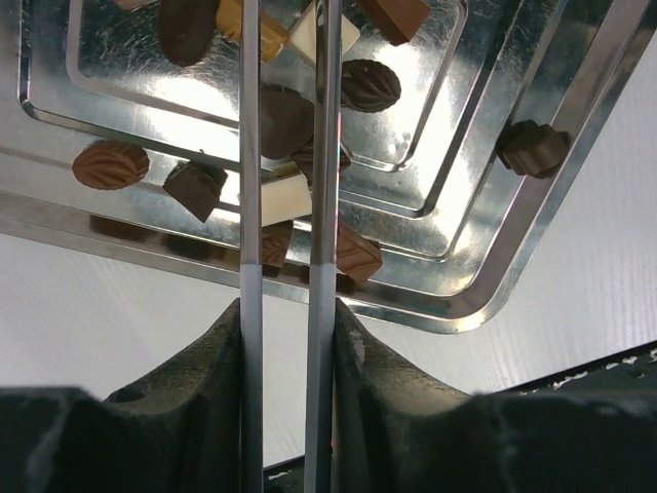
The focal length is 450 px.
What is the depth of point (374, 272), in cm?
26.5
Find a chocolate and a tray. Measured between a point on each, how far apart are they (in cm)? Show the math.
Chocolate: at (370, 81), depth ≈ 20.5 cm
Tray: at (4, 81), depth ≈ 21.5 cm
Offset in the image plane ≈ 17.7 cm
Depth offset = 21.5 - 20.5 = 1.0 cm
Distance = √(offset in the image plane² + depth offset²) = √(17.7² + 1.0²) = 17.7 cm
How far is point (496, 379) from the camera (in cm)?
30.2
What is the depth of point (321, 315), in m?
0.112
